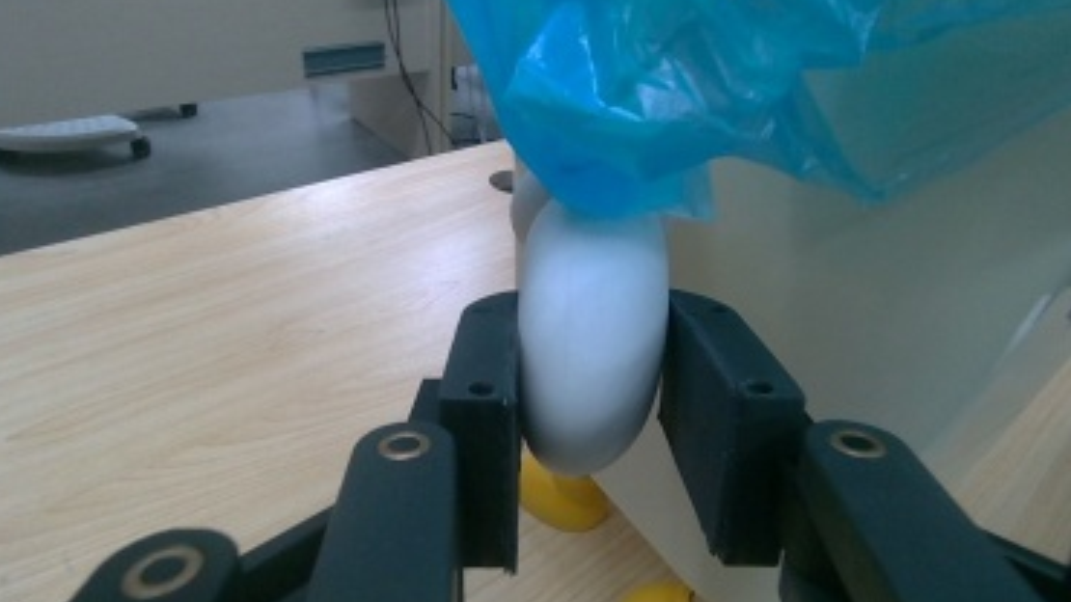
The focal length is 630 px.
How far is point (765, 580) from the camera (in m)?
0.17
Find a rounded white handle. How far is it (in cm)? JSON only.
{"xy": [591, 342], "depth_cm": 8.5}
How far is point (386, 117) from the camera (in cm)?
194.0
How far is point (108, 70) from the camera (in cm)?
123.7
